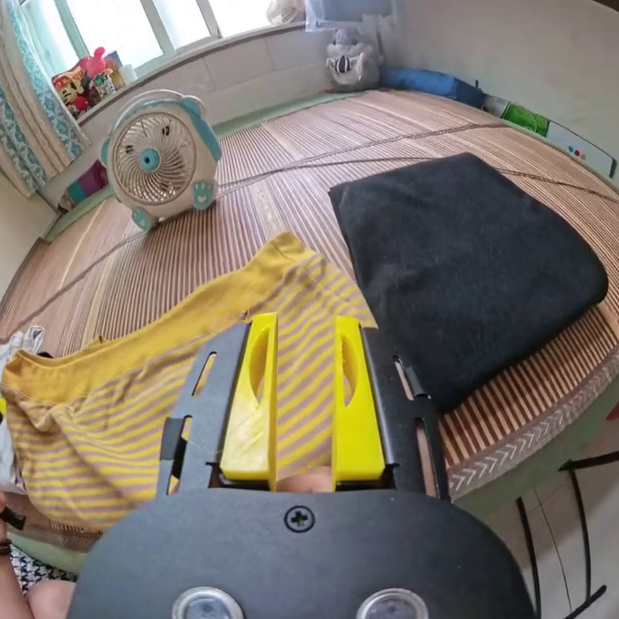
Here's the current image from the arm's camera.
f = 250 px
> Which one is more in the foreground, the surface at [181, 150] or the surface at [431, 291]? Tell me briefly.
The surface at [431, 291] sits closer.
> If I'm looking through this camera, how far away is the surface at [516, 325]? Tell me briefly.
That's 27.1cm.
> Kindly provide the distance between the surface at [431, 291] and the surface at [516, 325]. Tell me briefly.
Somewhere around 12.8cm.
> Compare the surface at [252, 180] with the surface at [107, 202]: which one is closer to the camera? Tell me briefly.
The surface at [252, 180] is nearer the lens.
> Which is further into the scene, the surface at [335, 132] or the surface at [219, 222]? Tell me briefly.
That's the surface at [335, 132].
